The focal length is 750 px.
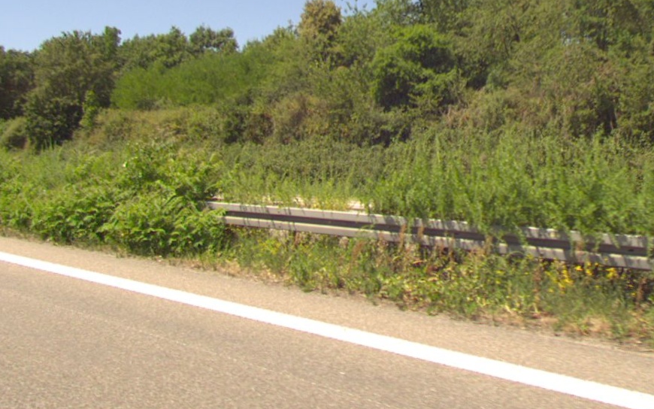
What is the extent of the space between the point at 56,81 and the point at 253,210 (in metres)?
62.5

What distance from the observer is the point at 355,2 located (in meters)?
41.6

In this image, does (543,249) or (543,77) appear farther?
(543,77)

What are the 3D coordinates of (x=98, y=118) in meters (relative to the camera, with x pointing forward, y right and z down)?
(67.77, -20.06, -7.49)

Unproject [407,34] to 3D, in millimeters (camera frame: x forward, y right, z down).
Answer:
(40637, 4461, -9104)

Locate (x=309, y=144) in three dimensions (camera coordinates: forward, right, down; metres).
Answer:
(43.86, -0.96, -3.42)

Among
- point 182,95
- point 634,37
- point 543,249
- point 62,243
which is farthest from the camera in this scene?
point 182,95

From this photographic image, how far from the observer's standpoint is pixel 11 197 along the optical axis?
15.2 metres

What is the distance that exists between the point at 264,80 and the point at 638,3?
3267cm

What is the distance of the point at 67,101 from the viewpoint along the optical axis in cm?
6748

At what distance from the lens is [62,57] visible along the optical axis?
68315 mm

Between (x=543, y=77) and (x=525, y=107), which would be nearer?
(x=525, y=107)

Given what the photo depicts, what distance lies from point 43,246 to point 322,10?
1907 inches

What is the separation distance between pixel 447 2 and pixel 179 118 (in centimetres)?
2146

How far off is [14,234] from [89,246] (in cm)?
262

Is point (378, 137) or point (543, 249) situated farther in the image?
point (378, 137)

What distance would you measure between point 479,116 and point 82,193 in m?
25.6

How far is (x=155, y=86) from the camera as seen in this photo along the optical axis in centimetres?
6704

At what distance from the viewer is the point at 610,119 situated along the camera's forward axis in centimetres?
3116

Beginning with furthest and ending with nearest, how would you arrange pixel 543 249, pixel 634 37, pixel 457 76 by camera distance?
1. pixel 457 76
2. pixel 634 37
3. pixel 543 249

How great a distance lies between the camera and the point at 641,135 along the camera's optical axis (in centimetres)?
2949

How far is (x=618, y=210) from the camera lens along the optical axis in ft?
21.8

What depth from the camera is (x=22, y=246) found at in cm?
1243
